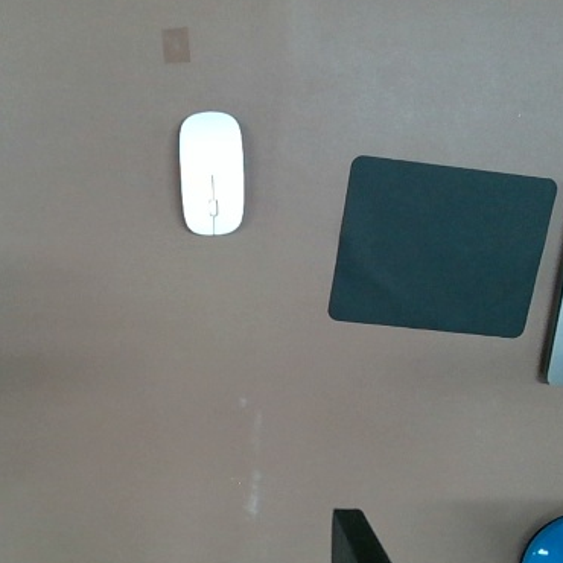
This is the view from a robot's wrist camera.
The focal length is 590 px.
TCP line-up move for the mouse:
2 centimeters right; 17 centimeters up
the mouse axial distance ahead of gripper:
39 centimeters
